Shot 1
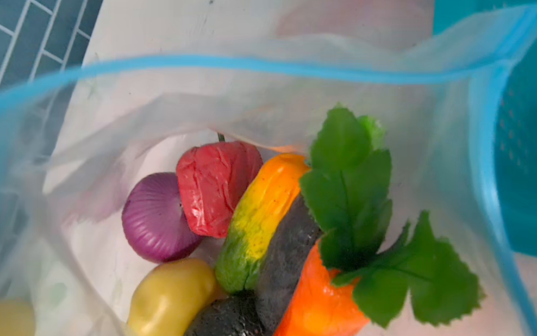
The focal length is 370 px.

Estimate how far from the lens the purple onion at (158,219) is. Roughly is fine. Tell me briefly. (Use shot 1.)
Estimated at 31cm.
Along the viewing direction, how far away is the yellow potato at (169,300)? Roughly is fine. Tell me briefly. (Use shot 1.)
Roughly 28cm.
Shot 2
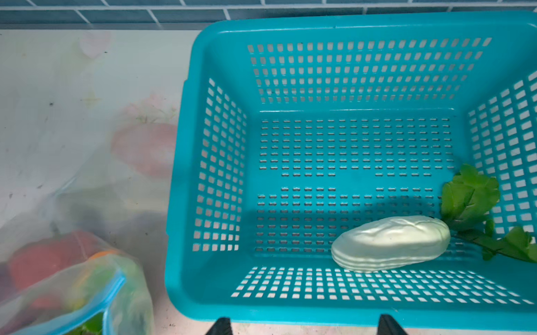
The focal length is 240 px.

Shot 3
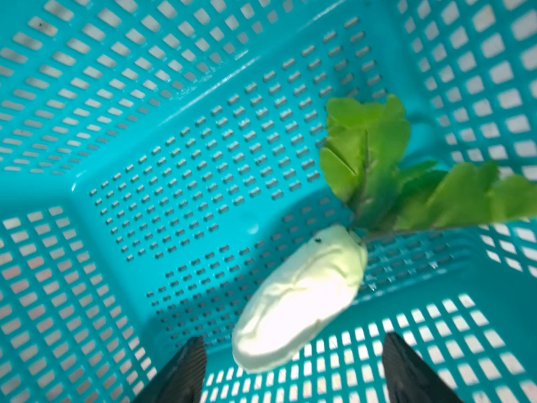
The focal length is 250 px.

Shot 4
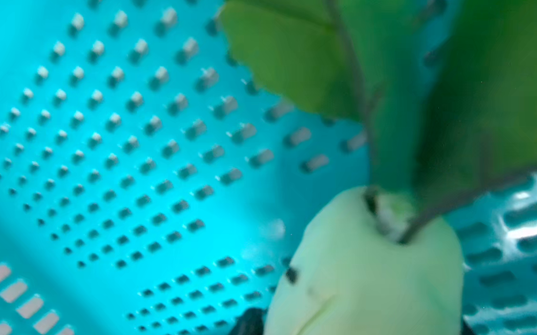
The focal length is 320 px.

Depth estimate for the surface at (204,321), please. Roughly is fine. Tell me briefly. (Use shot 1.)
That's 27cm.
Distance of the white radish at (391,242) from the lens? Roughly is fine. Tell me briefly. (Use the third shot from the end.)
About 22cm.
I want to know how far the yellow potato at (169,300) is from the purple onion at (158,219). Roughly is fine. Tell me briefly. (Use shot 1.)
Roughly 6cm.
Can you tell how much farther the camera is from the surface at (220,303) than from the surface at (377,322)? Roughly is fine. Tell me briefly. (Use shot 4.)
My estimate is 10cm.
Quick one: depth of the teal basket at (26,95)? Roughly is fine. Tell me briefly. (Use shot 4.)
15cm, roughly.
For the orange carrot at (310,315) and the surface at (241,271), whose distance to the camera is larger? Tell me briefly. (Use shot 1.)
Probably the surface at (241,271).
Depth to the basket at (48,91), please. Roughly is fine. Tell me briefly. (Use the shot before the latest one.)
About 15cm from the camera.
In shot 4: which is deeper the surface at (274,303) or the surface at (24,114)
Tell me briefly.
The surface at (24,114) is deeper.
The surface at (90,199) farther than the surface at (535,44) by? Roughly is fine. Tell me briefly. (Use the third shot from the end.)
Just about 15cm.
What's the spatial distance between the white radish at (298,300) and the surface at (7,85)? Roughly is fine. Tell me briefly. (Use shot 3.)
I'd say 19cm.
